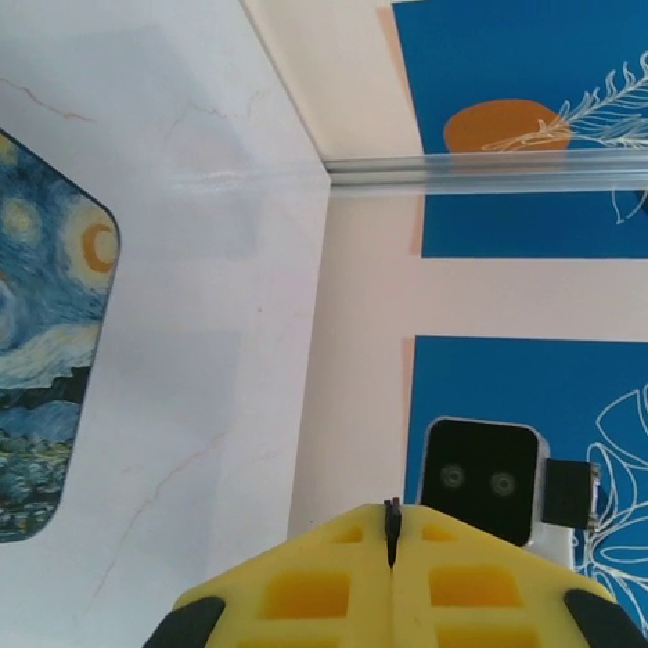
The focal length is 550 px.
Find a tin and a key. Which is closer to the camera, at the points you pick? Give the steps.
Tin: at (10, 317), depth ~ 17.7 cm
Key: at (389, 515), depth ~ 8.4 cm
Depths: 8.4 < 17.7
Closer: key
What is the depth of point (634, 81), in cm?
59.2
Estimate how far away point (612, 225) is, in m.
0.724
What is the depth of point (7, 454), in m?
0.177
